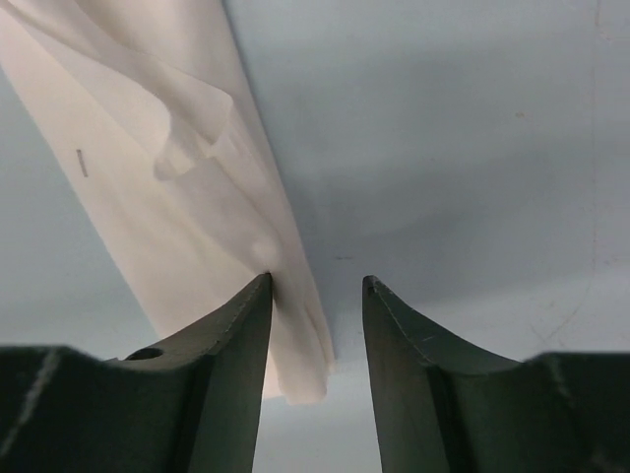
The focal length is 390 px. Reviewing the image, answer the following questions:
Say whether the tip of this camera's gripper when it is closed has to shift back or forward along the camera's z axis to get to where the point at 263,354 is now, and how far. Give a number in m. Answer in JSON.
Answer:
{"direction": "back", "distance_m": 0.023}

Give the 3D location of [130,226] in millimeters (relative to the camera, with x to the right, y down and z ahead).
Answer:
(-76, -5, 154)

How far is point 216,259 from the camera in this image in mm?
160

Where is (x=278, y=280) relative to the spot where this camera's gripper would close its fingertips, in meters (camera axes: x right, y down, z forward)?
(-0.016, 0.000, 0.013)

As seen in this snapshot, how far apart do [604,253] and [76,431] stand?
203mm

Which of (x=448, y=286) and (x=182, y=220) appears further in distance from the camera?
(x=448, y=286)

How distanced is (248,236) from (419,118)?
81mm

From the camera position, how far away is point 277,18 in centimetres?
13.2

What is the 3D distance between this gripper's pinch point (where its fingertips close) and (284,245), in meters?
0.02

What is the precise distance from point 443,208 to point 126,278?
5.43 inches

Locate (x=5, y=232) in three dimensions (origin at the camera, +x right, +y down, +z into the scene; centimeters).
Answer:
(-12.8, -0.3, 15.5)

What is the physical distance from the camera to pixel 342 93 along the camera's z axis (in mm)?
142

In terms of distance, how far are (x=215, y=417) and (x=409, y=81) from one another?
0.13 m

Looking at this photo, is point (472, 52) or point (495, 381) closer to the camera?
point (495, 381)

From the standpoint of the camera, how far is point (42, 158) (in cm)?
14.4

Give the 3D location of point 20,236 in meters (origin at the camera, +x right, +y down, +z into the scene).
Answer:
(-0.122, -0.001, 0.156)

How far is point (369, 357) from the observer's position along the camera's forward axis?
0.13 m

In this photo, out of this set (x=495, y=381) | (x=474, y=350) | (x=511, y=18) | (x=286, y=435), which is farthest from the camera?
(x=286, y=435)

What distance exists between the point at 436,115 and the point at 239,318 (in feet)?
0.34

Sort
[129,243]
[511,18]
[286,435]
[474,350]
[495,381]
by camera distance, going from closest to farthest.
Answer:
[495,381]
[474,350]
[511,18]
[129,243]
[286,435]

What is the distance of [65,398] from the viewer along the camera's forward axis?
0.115ft

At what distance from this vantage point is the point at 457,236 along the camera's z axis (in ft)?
0.54

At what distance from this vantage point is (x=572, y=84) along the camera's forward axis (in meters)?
0.14

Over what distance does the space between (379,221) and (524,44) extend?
8.3 centimetres

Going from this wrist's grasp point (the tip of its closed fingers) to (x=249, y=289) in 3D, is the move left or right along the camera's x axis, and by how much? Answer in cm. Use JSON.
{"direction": "left", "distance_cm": 2.1}

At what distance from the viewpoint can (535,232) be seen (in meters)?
0.17

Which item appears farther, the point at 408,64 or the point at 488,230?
the point at 488,230
